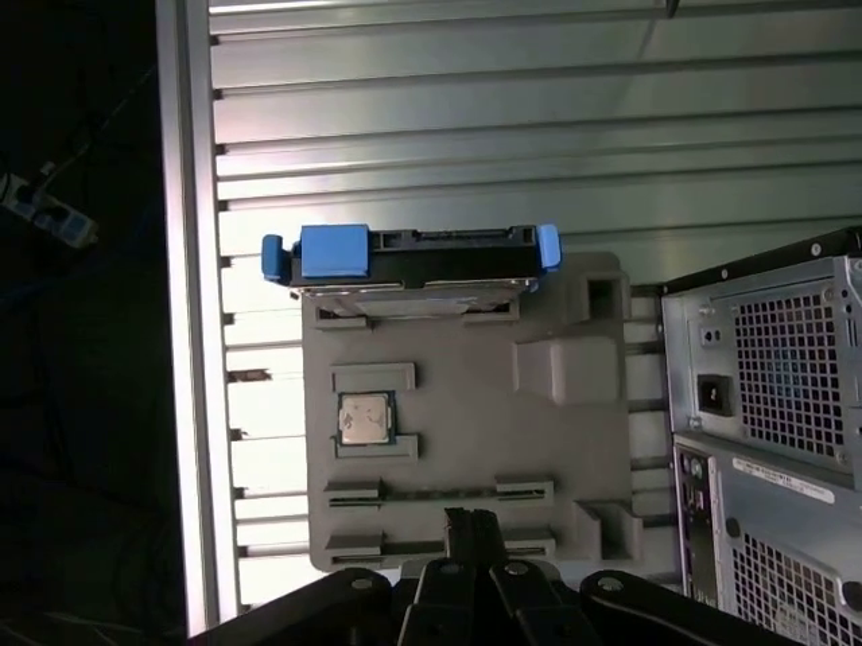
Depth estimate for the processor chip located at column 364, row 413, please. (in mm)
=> approx. 350 mm
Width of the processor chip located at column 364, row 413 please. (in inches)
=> approx. 1.4 in
